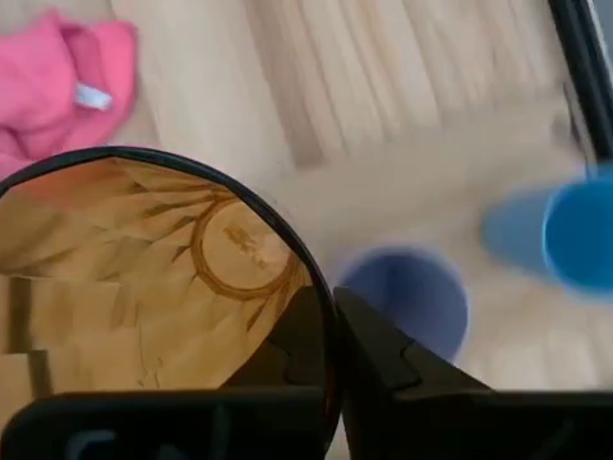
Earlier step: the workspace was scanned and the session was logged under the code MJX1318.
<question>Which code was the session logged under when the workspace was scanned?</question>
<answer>The session was logged under the code MJX1318.</answer>
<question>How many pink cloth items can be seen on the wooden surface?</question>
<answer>Just one</answer>
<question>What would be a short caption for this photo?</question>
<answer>Gripper above cups and pink cloth</answer>
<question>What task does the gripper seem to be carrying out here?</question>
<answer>It seems to be handling or moving objects on a wooden tabletop, possibly tidying up the cups.</answer>
<question>Pick the farther one: the spot at pixel column 74, row 73 or the blue cup @ column 602, row 237.</question>
<answer>The spot at pixel column 74, row 73 lies farther out.</answer>
<question>Is it more than 9 inches from the camera to the spot at pixel column 496, row 275? (yes/no)</question>
<answer>Yes</answer>
<question>How far away from the viewer does the spot at pixel column 507, row 59 sit (inches)?</question>
<answer>Close to 15.6 inches.</answer>
<question>Is the spot at pixel column 368, row 233 more distant from the camera than 20 inches? (yes/no)</question>
<answer>No</answer>
